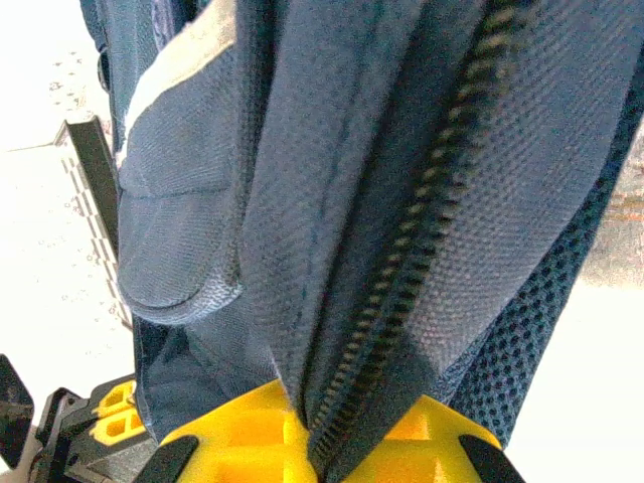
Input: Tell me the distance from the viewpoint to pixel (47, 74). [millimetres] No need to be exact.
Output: approx. 599 millimeters
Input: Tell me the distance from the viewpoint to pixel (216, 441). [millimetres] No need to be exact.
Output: approx. 62 millimeters
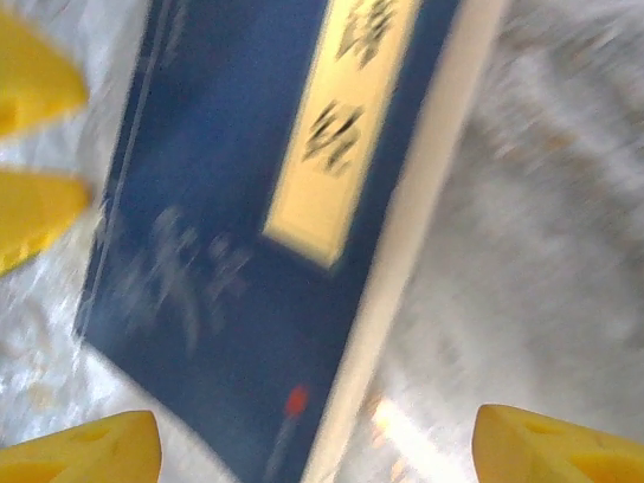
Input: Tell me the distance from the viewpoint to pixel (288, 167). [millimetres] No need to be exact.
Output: approx. 139 millimeters
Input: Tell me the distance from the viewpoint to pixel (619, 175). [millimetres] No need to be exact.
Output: approx. 110 millimeters
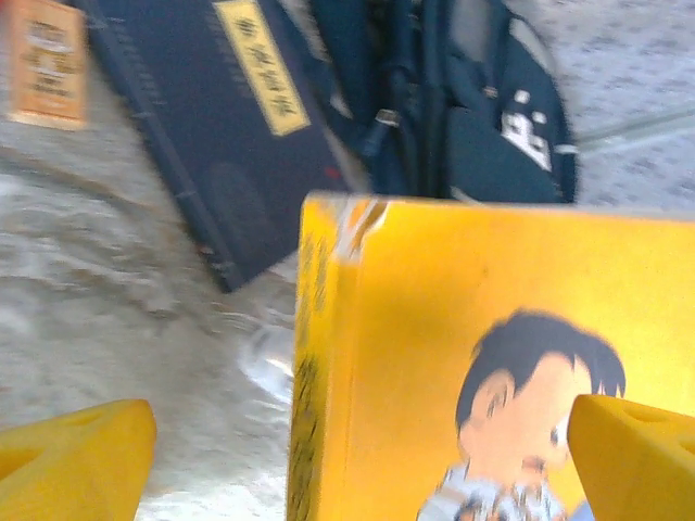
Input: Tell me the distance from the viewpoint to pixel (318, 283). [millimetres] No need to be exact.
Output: approx. 102 millimeters
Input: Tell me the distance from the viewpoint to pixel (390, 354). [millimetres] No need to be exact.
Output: approx. 108 millimeters
